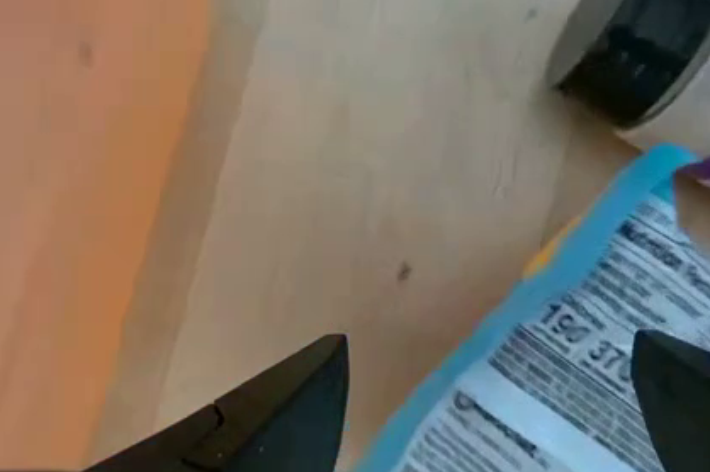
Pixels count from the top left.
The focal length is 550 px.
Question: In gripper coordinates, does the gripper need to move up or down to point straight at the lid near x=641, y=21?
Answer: Move the gripper up.

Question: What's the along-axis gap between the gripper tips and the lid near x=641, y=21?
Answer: 3.7 centimetres along the approach axis.

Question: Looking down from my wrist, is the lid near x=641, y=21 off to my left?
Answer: No.

